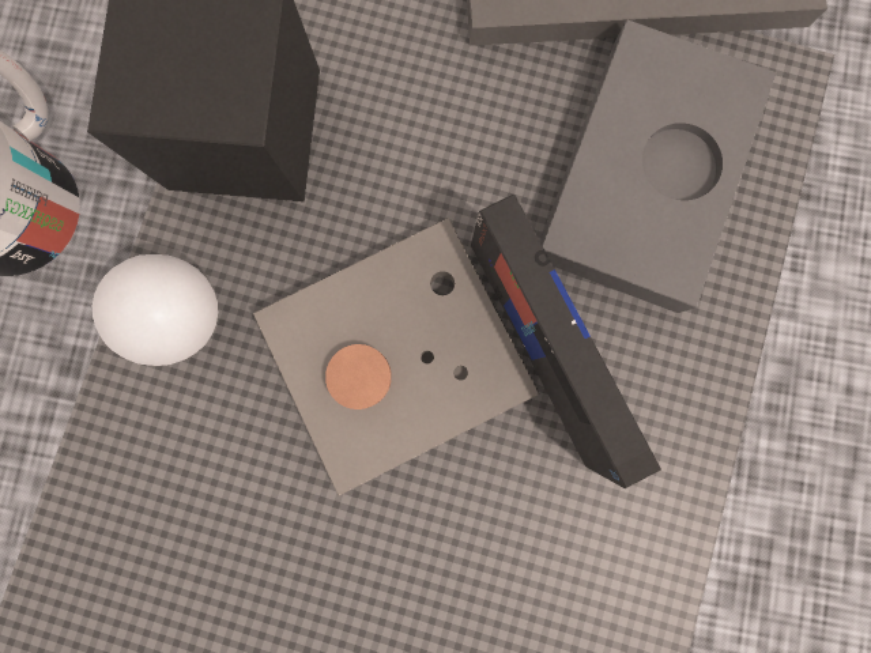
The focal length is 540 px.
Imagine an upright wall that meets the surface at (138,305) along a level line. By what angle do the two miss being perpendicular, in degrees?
10°
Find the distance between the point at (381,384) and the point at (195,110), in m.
0.153 meters
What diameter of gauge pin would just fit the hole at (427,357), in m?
0.007 meters
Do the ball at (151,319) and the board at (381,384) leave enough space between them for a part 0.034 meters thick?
no
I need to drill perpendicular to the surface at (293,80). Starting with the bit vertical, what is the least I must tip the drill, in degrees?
90°
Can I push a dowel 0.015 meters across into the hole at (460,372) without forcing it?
no
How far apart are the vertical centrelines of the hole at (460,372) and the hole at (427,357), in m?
0.020 meters
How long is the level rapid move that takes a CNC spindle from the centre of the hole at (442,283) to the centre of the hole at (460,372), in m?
0.049 meters
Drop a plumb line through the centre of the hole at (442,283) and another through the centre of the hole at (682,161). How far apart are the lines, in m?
0.143 meters
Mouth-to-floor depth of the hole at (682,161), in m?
0.007 meters
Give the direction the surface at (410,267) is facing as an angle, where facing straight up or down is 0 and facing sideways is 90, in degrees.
0°
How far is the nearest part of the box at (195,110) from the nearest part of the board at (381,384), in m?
0.049 meters
